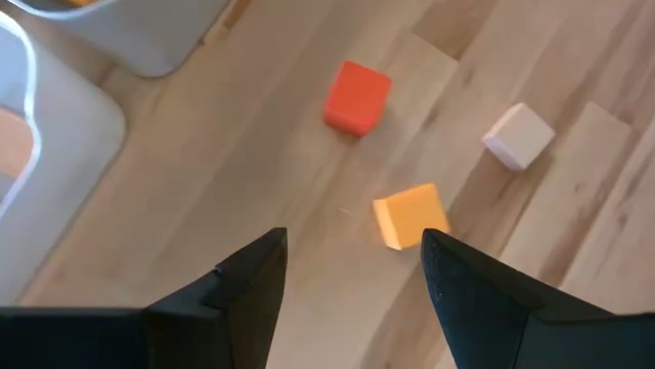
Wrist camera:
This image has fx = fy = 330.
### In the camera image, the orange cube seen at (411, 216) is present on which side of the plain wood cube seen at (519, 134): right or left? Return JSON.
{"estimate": "left"}

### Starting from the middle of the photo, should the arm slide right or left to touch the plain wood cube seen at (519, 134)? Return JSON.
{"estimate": "right"}

